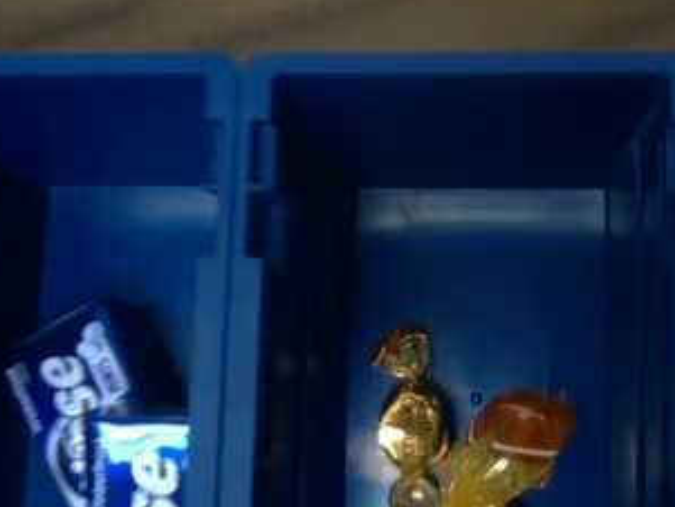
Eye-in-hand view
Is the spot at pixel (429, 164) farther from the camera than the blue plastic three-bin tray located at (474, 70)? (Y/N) Y.
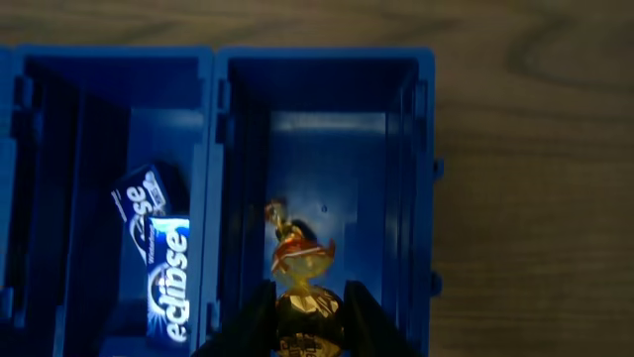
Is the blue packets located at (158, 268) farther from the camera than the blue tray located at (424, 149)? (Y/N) Y.
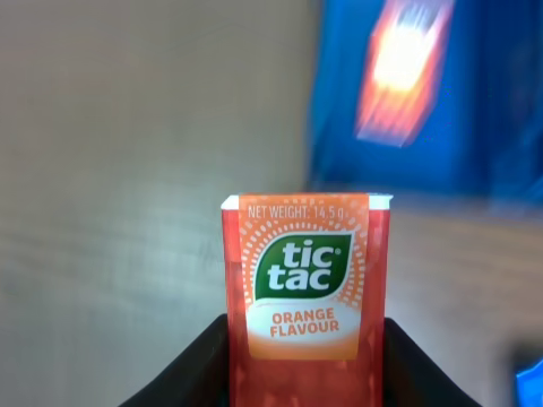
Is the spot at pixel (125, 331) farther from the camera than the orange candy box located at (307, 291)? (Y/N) Y.
